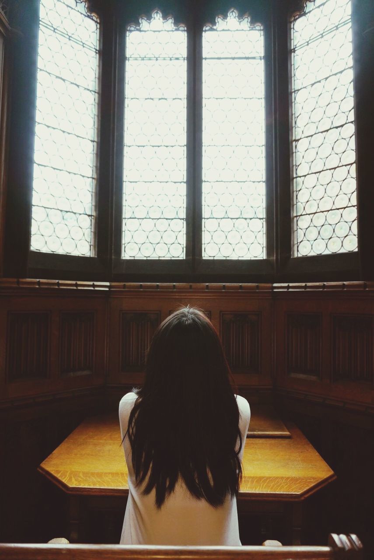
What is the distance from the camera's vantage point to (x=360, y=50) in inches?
107

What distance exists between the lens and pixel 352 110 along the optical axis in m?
2.88

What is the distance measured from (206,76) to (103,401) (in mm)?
2964

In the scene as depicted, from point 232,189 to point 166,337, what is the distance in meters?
2.44

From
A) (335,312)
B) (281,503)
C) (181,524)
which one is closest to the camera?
(181,524)

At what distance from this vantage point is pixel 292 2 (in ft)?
10.9

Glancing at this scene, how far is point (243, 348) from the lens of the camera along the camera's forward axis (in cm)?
293

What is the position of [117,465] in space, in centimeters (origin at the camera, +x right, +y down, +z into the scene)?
(-35, 92, 186)

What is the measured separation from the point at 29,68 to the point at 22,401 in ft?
7.80

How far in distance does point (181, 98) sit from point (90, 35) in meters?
0.99

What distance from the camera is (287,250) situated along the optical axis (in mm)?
3176

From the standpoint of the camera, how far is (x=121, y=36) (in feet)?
11.3

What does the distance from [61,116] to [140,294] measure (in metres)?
1.65

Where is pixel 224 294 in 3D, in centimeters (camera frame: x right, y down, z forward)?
(29, 11, 294)

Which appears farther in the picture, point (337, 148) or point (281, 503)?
point (337, 148)

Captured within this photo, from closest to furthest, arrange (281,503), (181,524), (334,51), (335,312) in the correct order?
1. (181,524)
2. (281,503)
3. (335,312)
4. (334,51)

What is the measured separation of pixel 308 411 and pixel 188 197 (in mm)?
1985

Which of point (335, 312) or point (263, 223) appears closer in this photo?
point (335, 312)

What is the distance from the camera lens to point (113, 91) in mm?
3354

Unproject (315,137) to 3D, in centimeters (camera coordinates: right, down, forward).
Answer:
(107, -118, 312)

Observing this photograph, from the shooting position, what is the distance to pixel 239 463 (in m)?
1.22

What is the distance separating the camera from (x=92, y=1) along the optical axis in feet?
11.1
